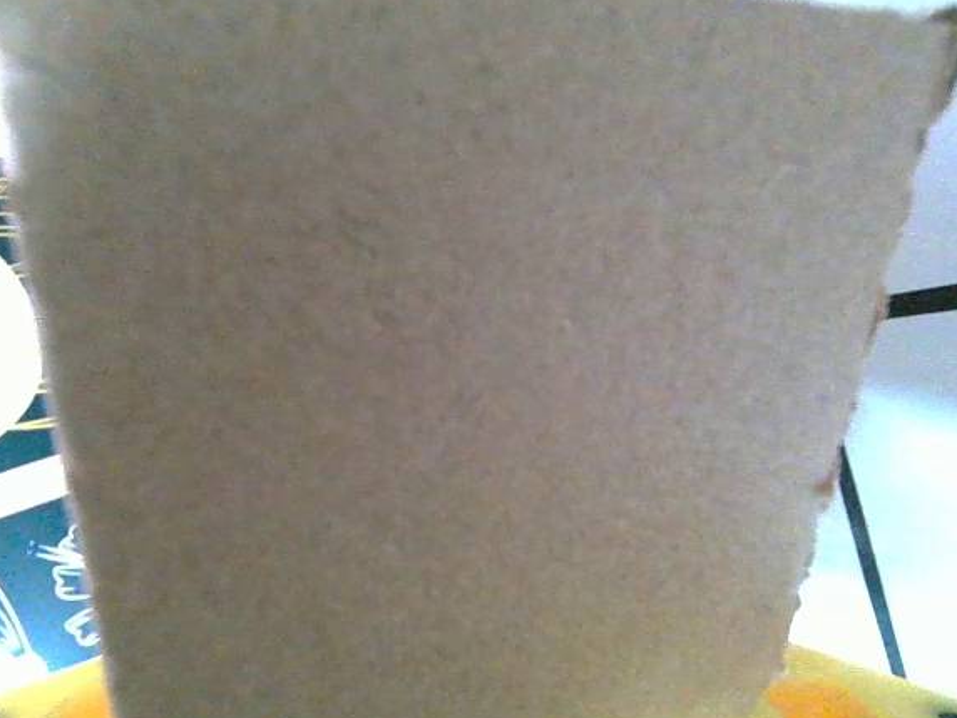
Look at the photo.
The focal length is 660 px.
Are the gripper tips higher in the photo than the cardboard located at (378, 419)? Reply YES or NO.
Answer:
NO
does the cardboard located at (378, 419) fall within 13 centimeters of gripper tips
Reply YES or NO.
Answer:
YES
